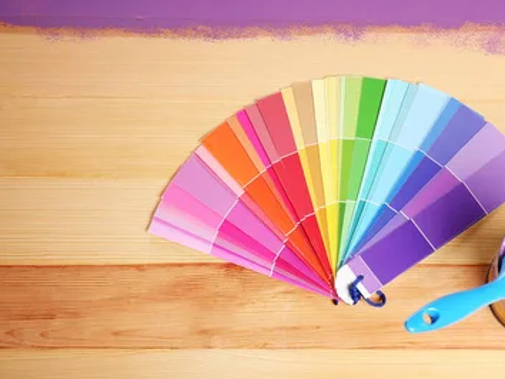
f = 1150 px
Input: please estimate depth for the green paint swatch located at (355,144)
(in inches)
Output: 41.7in
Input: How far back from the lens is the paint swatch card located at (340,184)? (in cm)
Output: 105.2cm
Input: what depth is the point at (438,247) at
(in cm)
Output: 105.0cm
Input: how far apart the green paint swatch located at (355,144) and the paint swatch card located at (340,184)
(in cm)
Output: 4.0cm
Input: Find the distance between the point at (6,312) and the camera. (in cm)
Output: 104.5cm
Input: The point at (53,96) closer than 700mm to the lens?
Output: Nope
